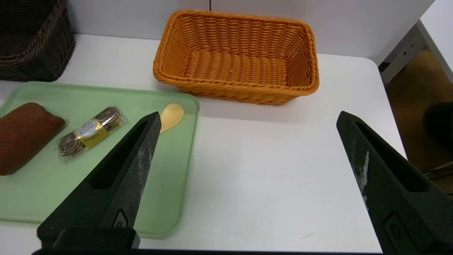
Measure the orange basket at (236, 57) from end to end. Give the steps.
Real size ≈ 29.3 cm
Edges: (157, 49), (317, 66)
Apparent size = √((317 - 157)² + (66 - 49)²) = 161 px
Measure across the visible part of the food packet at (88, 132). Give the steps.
Real size ≈ 4.1 cm
Edges: (83, 124), (96, 144)
Apparent size = √((96 - 83)² + (144 - 124)²) = 24 px
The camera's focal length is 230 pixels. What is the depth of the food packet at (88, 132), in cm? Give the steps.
Depth = focal length × real size / apparent size = 230 × 4.1 / 24 = 39.3 cm
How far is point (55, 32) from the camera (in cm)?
44.1
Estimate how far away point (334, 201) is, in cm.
38.5
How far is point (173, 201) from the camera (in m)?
0.374
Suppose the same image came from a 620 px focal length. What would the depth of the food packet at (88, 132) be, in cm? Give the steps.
Depth = focal length × real size / apparent size = 620 × 4.1 / 24 = 105.9 cm
